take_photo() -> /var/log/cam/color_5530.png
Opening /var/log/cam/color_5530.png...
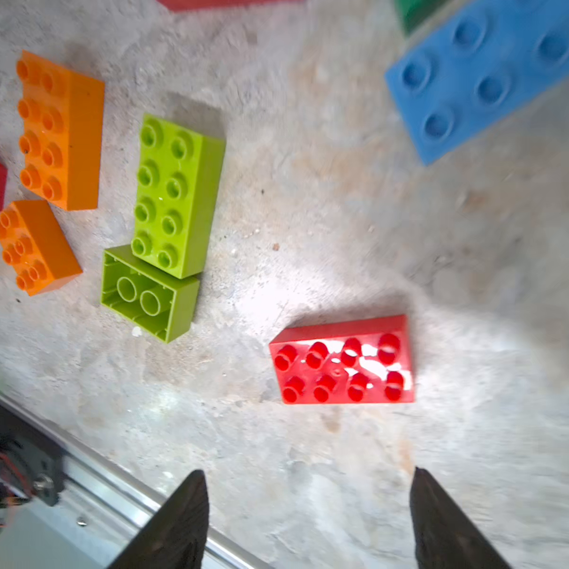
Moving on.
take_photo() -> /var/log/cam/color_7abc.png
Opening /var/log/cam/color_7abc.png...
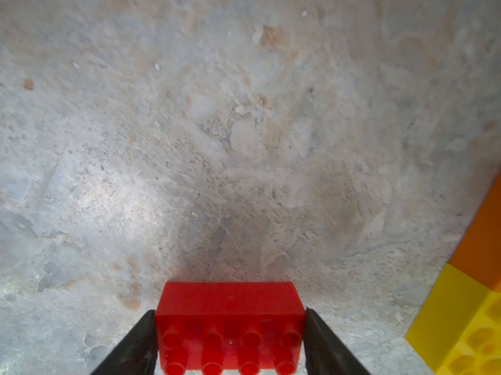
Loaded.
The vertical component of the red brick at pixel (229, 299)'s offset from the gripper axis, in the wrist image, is ten millimetres up.
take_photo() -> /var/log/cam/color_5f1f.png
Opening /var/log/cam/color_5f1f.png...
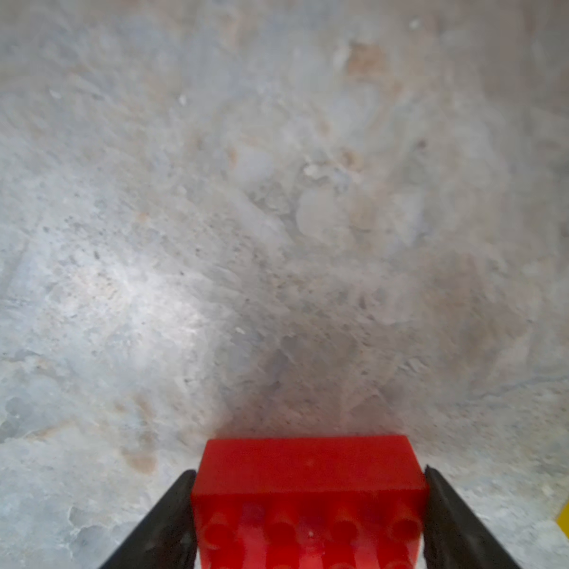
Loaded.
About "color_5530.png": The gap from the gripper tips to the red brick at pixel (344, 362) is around sixty-one millimetres.
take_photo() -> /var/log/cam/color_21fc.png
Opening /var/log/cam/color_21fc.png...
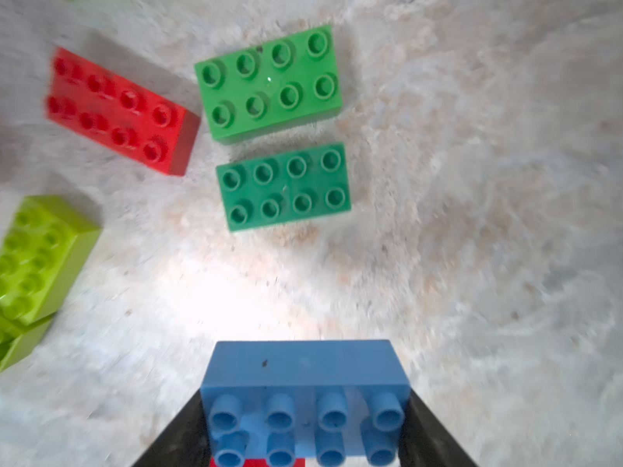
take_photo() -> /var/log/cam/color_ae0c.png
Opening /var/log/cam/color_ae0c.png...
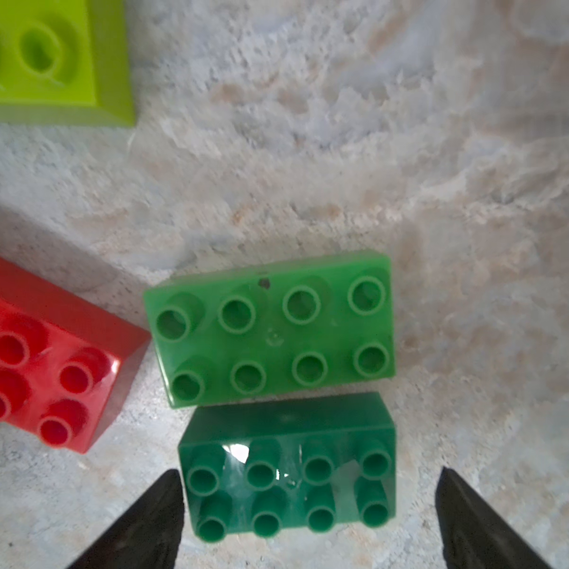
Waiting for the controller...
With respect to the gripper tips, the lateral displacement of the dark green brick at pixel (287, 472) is six millimetres to the left.
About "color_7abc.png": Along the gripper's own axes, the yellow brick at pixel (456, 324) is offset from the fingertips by one hundred three millimetres to the right, three millimetres down and one millimetre back.
